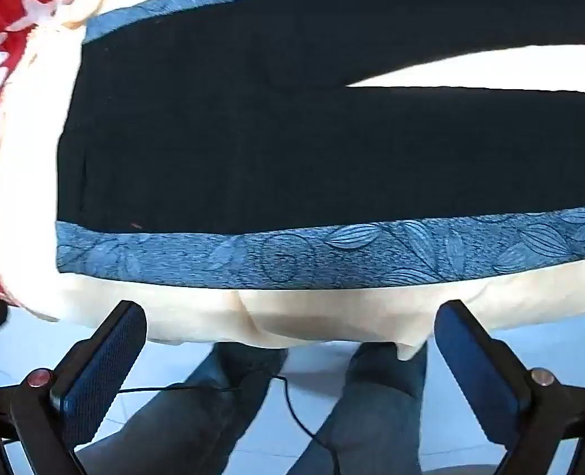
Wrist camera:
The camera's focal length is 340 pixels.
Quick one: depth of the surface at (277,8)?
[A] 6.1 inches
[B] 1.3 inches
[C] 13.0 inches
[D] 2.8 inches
[C]
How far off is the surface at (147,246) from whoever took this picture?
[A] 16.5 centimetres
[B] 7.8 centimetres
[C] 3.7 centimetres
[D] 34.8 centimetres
[D]
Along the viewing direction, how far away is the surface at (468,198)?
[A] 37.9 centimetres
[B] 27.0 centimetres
[B]
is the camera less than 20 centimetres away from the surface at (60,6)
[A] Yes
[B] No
[B]
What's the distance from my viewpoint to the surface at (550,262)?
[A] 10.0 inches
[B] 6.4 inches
[A]
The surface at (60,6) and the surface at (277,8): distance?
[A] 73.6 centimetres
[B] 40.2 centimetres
[B]
